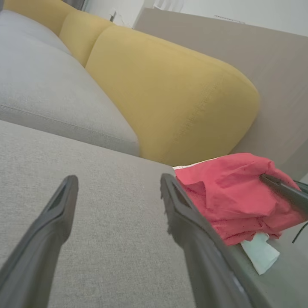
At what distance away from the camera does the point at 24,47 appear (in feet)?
2.681

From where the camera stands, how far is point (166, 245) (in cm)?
26.6

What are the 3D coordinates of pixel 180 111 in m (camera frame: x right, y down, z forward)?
(0.079, -0.136, 0.695)

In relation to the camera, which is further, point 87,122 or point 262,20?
point 262,20

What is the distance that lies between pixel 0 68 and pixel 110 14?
1.971m

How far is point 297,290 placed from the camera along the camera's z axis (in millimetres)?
377

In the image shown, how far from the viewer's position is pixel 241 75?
719 mm

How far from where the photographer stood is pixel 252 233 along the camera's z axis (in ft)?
1.138

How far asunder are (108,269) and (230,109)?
0.641m

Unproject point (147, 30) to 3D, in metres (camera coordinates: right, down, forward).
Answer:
(-0.047, -0.889, 1.549)

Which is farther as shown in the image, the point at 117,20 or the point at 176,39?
the point at 117,20

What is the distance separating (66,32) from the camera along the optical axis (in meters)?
2.008

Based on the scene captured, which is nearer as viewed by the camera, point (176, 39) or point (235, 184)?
point (235, 184)

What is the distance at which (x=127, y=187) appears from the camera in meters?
0.331

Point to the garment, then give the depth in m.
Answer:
[228, 197], 0.323 m

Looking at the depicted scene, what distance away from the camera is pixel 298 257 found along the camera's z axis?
50.7cm

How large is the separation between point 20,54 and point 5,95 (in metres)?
0.383

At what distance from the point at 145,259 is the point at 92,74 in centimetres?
129.1
